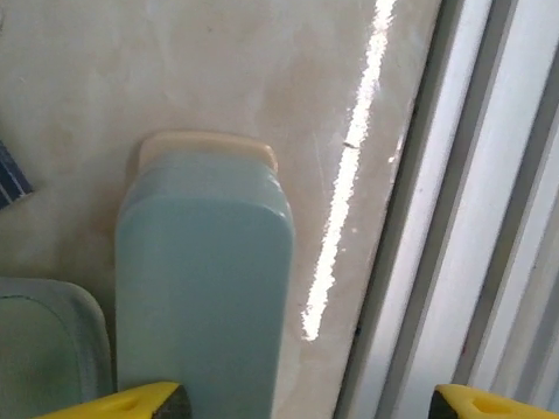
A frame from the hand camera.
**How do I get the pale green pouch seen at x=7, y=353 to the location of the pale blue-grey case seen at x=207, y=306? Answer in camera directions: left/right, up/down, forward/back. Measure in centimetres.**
7.2 cm right / 2.2 cm up / 5.0 cm back

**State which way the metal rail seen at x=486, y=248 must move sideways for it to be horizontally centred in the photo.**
left

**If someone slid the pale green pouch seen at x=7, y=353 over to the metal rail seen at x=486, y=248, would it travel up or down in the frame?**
up

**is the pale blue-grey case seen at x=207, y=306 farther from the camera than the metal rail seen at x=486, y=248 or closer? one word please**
closer

